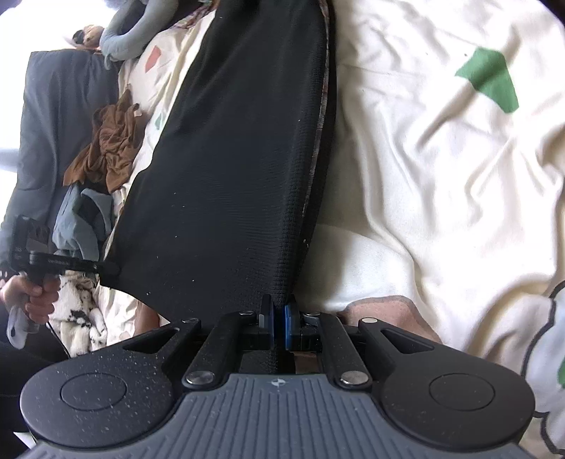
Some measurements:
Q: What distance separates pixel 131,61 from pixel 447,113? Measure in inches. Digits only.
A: 35.2
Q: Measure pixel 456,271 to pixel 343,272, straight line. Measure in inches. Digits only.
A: 2.8
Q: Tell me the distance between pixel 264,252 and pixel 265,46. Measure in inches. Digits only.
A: 8.2
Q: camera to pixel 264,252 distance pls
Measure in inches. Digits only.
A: 7.0
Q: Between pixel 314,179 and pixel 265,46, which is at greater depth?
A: pixel 265,46
